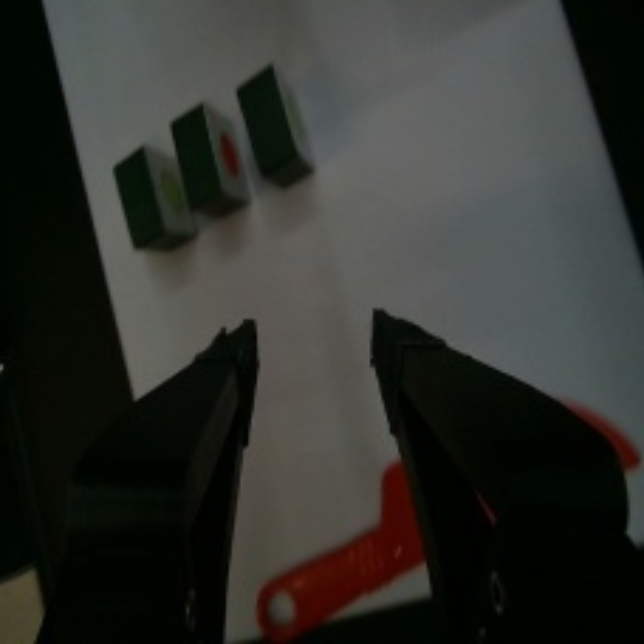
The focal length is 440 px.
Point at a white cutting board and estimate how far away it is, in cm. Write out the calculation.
Location: (461, 187)
Opposite edges: (110, 293), (602, 145)
Size in the image = √((602 - 110)² + (293 - 145)²) = 514 px
Physical size ≈ 26.9 cm
Depth = focal length · physical size / size in the image = 440 · 26.9 / 514 = 23.0 cm
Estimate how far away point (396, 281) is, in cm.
22.9
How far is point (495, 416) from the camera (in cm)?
8.1
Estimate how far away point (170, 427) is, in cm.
8.4
